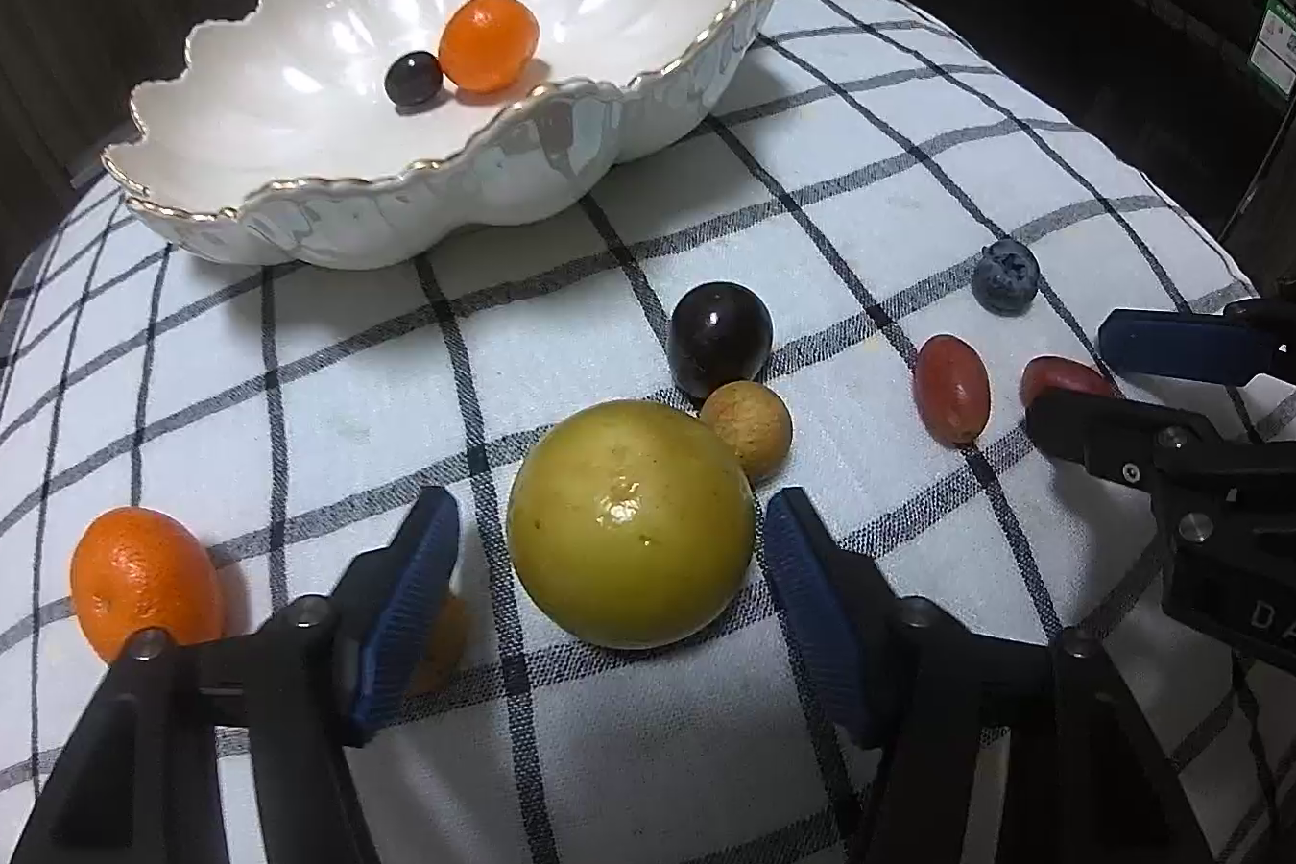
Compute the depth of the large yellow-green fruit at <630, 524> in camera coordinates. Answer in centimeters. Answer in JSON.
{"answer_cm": 9.1}
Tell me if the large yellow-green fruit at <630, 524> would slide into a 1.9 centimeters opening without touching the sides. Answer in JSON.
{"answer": false}
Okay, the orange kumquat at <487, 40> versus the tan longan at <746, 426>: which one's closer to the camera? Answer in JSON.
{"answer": "tan longan"}
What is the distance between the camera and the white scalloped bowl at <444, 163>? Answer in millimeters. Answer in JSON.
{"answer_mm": 124}
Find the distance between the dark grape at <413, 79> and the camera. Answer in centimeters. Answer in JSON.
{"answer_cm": 22.0}
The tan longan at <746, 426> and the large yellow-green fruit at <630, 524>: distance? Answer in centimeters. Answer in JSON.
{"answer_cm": 4.1}
